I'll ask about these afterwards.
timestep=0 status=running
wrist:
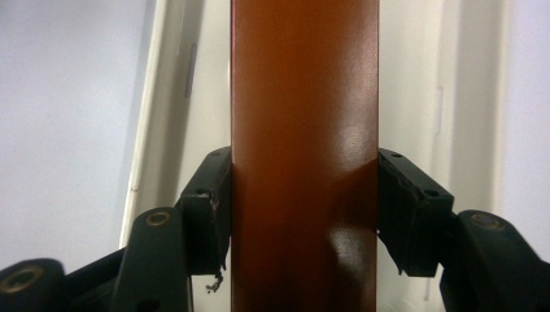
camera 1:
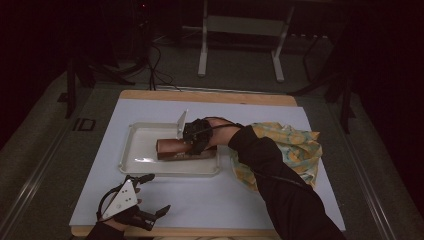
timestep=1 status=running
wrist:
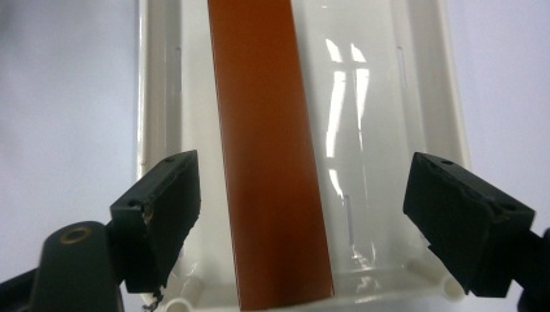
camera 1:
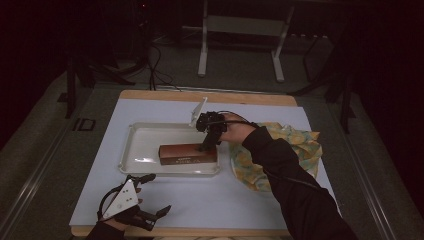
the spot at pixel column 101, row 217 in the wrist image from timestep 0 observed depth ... 0.167 m
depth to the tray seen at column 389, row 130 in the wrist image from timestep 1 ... 0.215 m
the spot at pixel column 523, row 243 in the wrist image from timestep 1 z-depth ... 0.064 m
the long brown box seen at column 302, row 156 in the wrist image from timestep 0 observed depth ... 0.086 m
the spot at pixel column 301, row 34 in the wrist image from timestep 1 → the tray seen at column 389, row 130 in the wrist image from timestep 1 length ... 0.101 m
